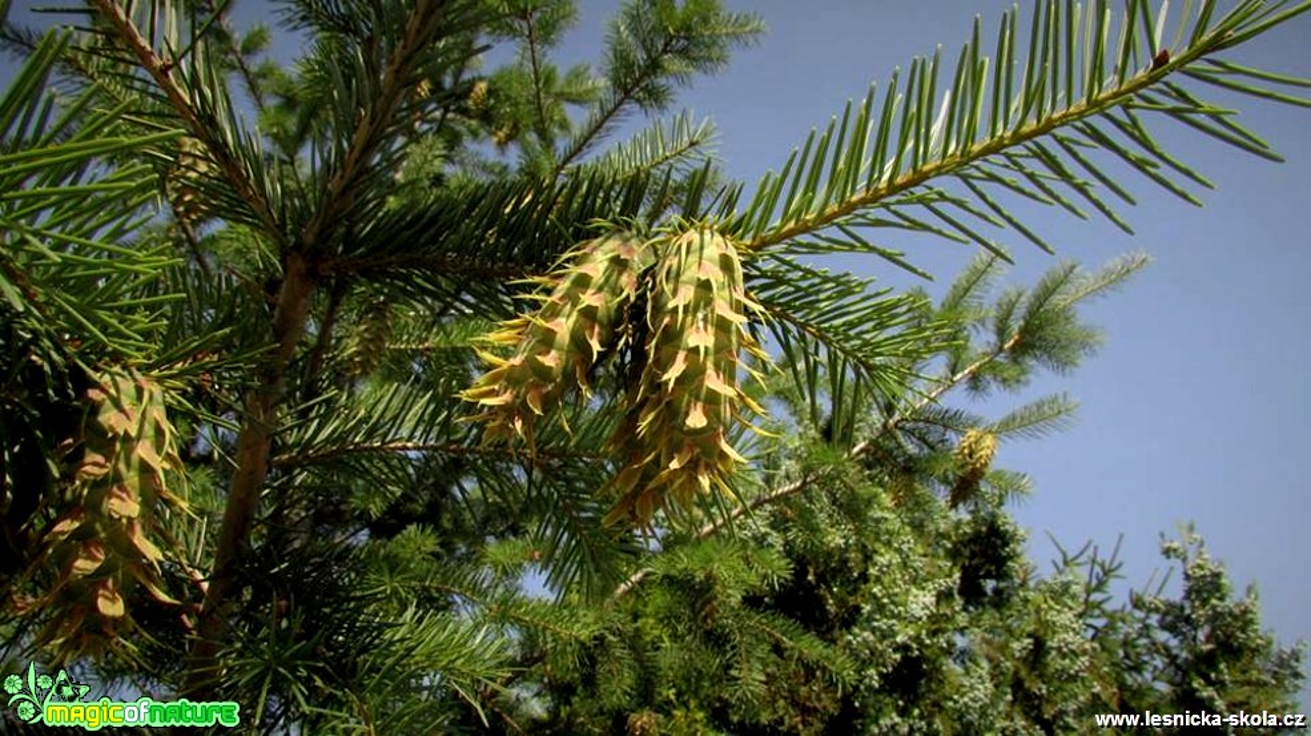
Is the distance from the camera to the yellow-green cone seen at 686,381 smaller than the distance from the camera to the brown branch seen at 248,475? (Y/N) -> Y.
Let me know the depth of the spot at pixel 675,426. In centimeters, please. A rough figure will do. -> Approximately 20 cm.
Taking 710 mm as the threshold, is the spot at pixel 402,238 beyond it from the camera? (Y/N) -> N.
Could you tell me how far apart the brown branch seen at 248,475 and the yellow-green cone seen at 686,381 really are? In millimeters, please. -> Approximately 184 mm.
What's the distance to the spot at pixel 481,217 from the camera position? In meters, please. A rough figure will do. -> Approximately 0.28 m.
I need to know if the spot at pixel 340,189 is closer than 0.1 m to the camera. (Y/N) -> N.
